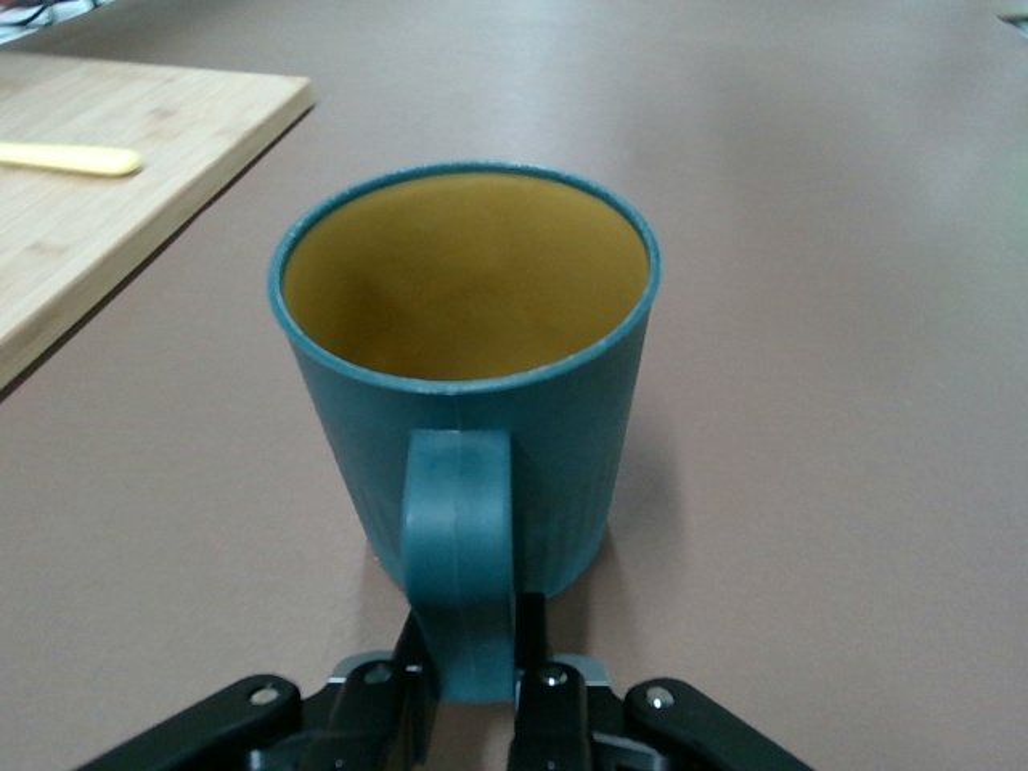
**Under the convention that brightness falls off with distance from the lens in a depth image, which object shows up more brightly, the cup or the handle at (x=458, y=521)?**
the handle

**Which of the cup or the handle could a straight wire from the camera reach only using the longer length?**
the cup

